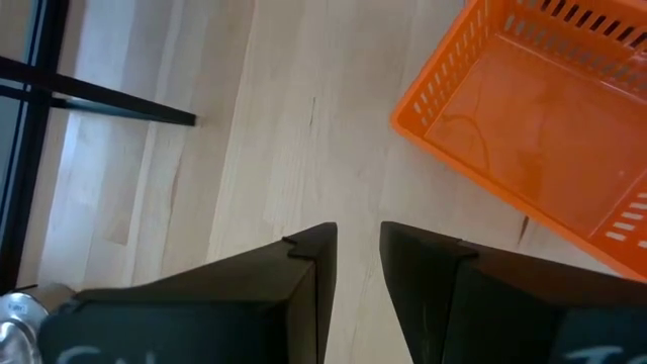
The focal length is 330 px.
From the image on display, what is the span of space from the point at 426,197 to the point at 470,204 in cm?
3.1

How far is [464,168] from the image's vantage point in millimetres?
176

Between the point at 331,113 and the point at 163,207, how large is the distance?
18.1 cm

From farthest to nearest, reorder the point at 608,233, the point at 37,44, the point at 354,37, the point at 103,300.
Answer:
the point at 37,44 > the point at 354,37 > the point at 608,233 > the point at 103,300

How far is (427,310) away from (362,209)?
0.180 meters

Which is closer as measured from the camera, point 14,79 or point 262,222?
point 14,79

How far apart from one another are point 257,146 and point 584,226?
24.5 centimetres

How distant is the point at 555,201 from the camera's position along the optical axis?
0.213m

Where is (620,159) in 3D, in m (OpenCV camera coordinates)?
(0.186, -0.017, 0.205)

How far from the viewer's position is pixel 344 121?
262mm

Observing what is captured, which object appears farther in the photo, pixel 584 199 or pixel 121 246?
pixel 121 246

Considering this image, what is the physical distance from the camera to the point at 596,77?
21.0cm

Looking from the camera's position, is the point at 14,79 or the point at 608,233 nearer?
the point at 14,79

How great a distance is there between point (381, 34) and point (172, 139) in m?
0.211

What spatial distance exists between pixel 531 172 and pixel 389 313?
13.9 cm

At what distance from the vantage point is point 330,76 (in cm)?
26.8

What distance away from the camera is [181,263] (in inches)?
11.64

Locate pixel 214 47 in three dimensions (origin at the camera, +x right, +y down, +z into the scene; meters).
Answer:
(-0.104, -0.129, 0.303)

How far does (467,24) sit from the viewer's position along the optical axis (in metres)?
0.187

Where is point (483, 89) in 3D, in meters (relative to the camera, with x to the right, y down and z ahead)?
(0.112, -0.068, 0.231)

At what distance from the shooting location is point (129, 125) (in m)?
0.328

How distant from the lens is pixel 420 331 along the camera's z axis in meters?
0.077

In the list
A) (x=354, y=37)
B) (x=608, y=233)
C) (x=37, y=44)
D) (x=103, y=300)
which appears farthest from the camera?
(x=37, y=44)
